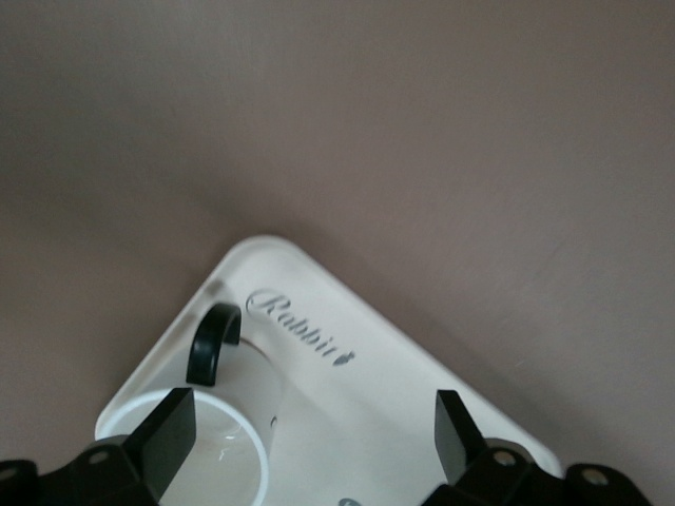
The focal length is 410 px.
1. how far apart the tray at column 349, row 416 and the cup at column 227, row 428
roughly 3.5 inches
2. What depth does the camera see the cup at column 227, row 428 at?
roughly 10.7 inches
3. How far is the point at column 579, row 116 from where the picture was taken?
roughly 10.5 inches
4. How much is the distance from the point at column 387, row 300 to the point at column 352, row 230?
roughly 2.2 inches
